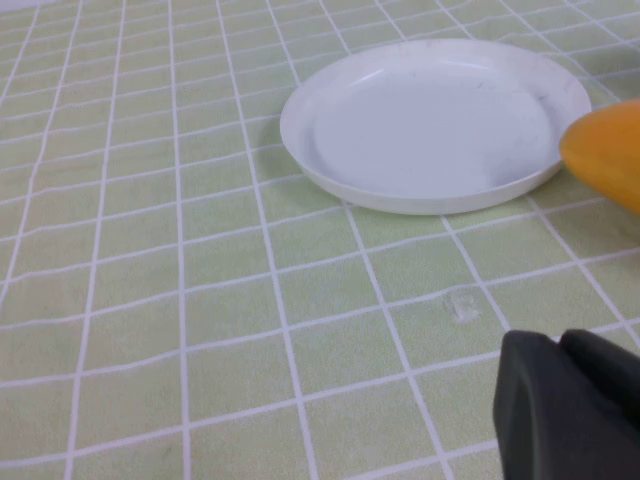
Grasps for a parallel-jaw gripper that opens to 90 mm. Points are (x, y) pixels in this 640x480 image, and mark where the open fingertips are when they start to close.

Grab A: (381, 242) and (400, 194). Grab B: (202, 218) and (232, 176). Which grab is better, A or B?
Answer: A

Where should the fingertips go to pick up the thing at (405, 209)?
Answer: [[266, 199], [356, 162]]

